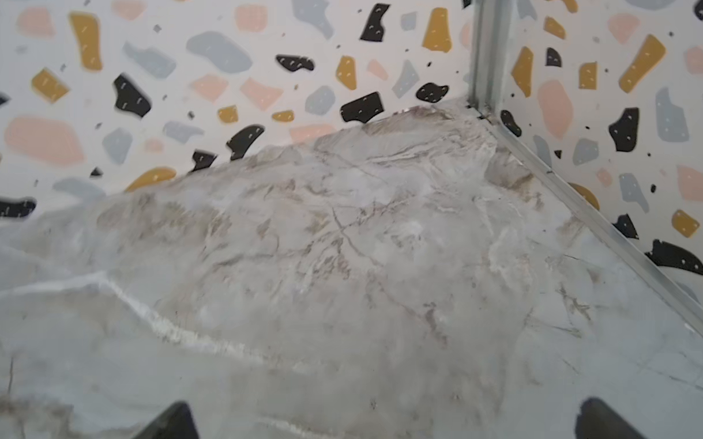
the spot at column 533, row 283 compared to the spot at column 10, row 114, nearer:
The spot at column 533, row 283.
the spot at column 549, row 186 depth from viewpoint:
14.4 in.
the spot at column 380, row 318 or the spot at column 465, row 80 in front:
The spot at column 380, row 318.
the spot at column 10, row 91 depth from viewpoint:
15.1 in.
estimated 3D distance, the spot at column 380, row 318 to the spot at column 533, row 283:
4.8 in.
